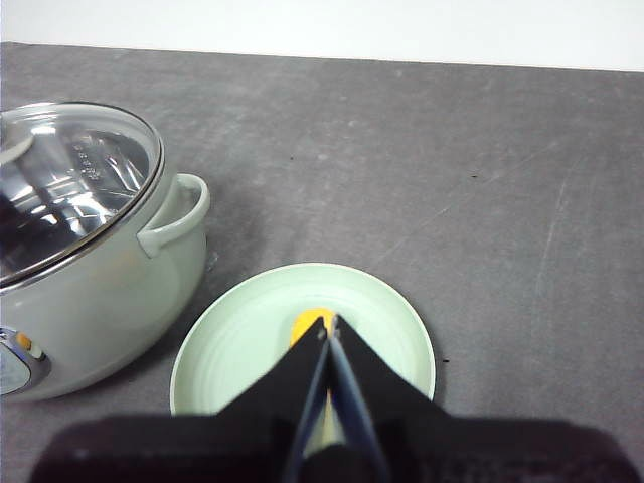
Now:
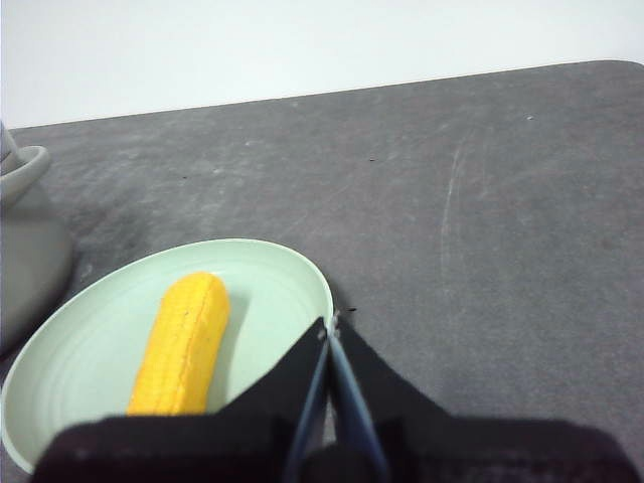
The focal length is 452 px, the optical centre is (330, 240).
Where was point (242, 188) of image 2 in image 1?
[346, 186]
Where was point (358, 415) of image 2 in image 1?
on the gripper
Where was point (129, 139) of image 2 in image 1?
[234, 91]
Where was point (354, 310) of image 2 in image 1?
[447, 361]
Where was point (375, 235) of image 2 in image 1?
[472, 279]
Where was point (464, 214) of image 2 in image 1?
[560, 273]
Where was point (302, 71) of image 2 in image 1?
[412, 37]
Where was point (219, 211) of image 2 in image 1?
[326, 212]
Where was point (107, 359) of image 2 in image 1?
[242, 363]
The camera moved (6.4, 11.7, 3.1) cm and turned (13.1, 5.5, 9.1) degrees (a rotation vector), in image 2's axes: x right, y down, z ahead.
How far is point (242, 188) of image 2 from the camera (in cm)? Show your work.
In image 1: (346, 186)
Lens distortion: small
Corrected for the turn = (346, 186) rotated by (-13.1, -5.5, -9.1) degrees = (302, 291)
Parallax in y = 291 - 188 = 103 px
Pixels from centre = 291 - 240 = 51 px
Depth = (focal length · move down - pixels from centre · move ahead) / parallax = (452 · 11.7 - 51 · 3.1) / 103 = (5288.4 - 158.1) / 103 = 5130.3 / 103 = 49.8 cm
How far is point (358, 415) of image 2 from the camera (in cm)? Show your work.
In image 1: it moves with the camera, so can't triangulate
Depth ≈ 8.4 cm
